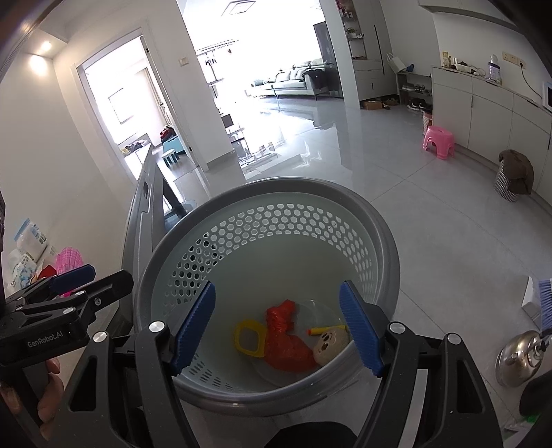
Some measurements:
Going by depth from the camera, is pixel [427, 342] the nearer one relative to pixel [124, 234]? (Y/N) Y
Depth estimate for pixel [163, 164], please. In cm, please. 315
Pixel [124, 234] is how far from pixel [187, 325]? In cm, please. 26
